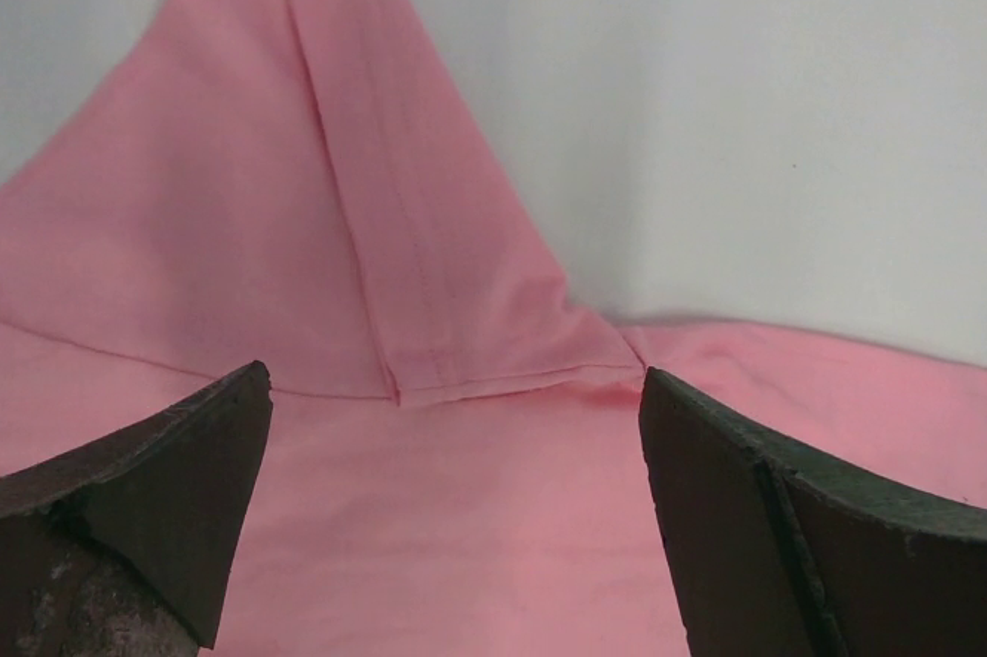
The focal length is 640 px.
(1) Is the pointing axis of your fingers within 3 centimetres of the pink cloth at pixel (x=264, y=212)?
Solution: no
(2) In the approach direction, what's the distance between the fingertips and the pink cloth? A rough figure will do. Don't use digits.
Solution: six centimetres
